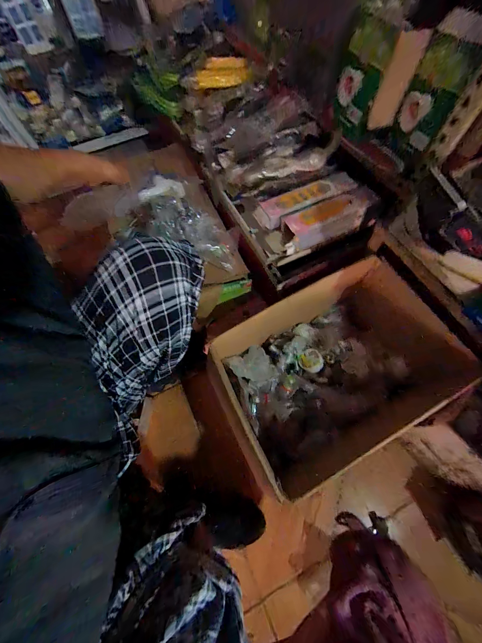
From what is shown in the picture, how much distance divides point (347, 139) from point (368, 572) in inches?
29.69

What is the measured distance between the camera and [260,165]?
541mm

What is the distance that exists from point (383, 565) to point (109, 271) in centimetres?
49.0

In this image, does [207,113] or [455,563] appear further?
[207,113]

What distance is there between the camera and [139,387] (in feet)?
1.330

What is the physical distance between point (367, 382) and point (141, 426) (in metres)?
0.591

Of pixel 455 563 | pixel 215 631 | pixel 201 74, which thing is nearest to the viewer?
pixel 215 631

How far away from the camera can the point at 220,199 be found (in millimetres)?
595

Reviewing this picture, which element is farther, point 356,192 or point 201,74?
point 201,74

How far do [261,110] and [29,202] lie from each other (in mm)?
523

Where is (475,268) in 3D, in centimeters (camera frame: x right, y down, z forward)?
(33.5, -7.6, 34.0)

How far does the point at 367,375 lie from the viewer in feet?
1.950

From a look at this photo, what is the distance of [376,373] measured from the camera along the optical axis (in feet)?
1.937

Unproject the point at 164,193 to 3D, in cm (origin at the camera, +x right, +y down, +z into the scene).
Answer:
(-16.5, -27.7, 51.7)

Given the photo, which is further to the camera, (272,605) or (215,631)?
(272,605)

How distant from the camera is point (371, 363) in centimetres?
60.7

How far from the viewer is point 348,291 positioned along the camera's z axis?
64.4 centimetres

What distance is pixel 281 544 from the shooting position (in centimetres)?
56.0

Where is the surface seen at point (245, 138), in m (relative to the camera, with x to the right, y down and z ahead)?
(0.010, -0.421, 0.548)

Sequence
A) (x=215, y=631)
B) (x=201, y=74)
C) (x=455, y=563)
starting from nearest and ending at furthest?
(x=215, y=631) < (x=455, y=563) < (x=201, y=74)

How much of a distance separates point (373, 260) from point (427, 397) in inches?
12.53

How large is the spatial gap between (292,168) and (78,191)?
16.98 inches

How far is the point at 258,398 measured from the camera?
22.51 inches
